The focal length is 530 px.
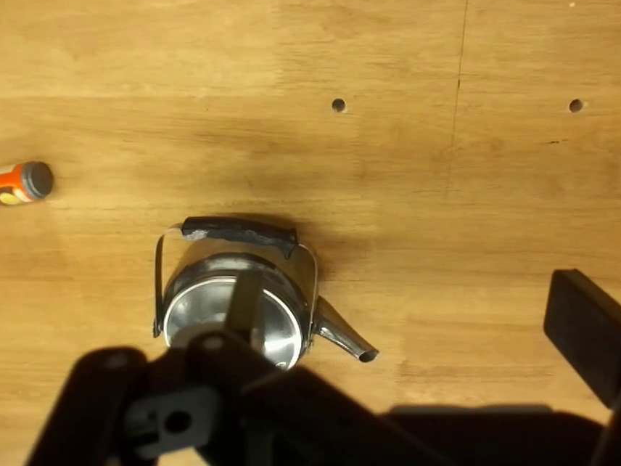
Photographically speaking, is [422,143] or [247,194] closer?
[422,143]

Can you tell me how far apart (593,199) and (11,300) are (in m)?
0.477

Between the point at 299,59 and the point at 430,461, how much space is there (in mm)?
321

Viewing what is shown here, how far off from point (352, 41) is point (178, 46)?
11.6 cm

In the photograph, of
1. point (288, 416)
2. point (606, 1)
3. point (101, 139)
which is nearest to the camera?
point (288, 416)

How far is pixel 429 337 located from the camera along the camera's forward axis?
44.9cm

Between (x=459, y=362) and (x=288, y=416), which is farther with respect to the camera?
(x=459, y=362)

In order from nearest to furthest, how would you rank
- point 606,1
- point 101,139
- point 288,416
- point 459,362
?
1. point 288,416
2. point 606,1
3. point 101,139
4. point 459,362

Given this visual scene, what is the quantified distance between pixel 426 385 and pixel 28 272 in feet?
1.167

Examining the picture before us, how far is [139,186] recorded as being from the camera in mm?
405

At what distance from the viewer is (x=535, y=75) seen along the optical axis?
1.148 ft

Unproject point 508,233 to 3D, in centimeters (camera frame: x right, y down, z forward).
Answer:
(15.0, 0.0, 40.1)

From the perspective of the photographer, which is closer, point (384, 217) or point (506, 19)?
point (506, 19)

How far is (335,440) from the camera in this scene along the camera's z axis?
0.261 feet

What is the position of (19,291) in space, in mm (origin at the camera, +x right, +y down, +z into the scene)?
(-249, 50, 457)

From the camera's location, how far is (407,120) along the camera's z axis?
14.55 inches

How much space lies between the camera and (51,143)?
394 millimetres

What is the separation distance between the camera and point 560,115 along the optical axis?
0.360 m

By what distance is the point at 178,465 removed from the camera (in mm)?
544

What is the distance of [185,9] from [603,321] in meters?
0.314

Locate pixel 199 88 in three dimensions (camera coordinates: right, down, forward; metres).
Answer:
(-0.077, -0.100, 0.370)

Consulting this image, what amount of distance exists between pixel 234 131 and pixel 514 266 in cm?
23.7

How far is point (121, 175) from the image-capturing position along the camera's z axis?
402 millimetres
